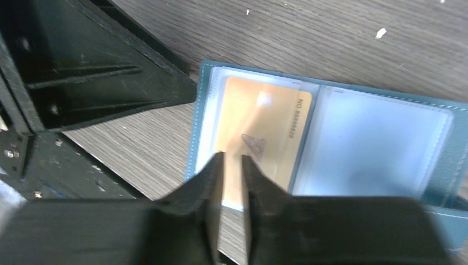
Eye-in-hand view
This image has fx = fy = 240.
**Question:** Does moving the blue cover at pixel (x=447, y=206) to the image centre require increasing its x-coordinate?
**Answer:** no

**Question:** Which way should a virtual pan shift the view, right or left, so that the blue cover at pixel (x=447, y=206) drifts toward the edge?
**Answer:** left

**Question:** Suppose a half-photo thumbnail must include the part of the light-blue card holder at pixel (x=384, y=146). Which half, left or right, should it show?
**Answer:** right

**Question:** Is the horizontal gap from the light-blue card holder at pixel (x=384, y=146) to the right edge bigger than half the image width?
**Answer:** no

